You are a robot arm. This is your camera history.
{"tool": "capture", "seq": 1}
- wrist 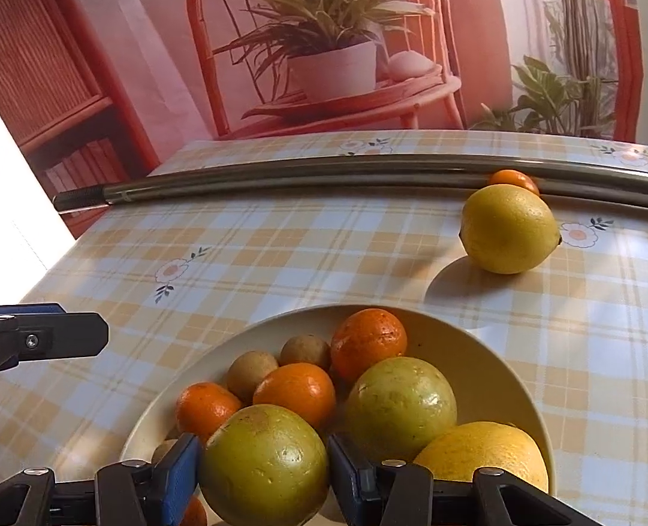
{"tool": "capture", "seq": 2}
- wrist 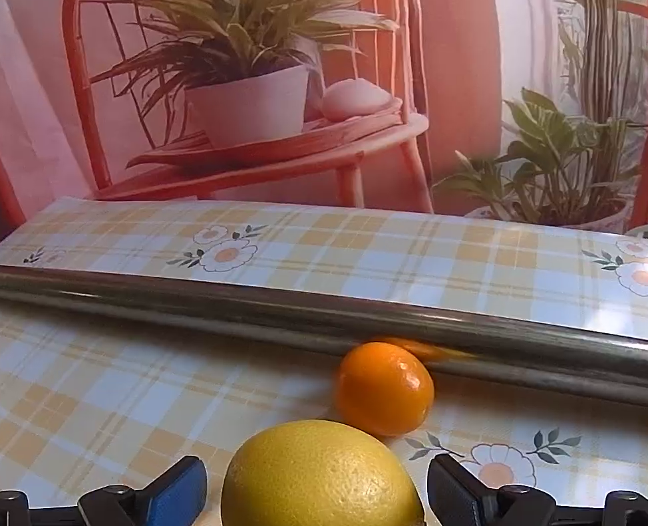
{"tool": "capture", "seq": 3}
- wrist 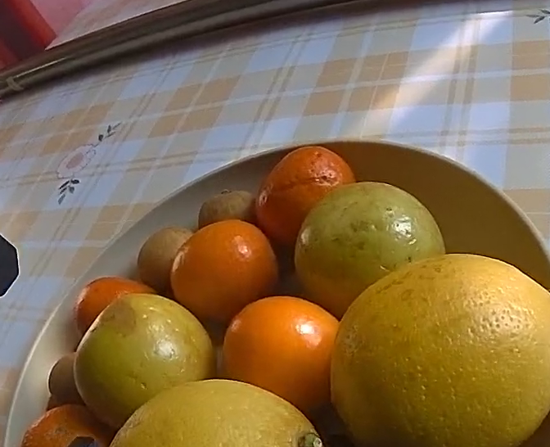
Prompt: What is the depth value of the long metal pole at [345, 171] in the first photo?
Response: Approximately 38.8 centimeters

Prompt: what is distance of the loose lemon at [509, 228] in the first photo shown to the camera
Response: Approximately 24.3 centimeters

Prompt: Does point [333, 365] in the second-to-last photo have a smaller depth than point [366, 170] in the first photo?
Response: Yes

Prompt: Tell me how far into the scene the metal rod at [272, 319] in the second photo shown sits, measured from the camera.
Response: Approximately 23.4 centimeters

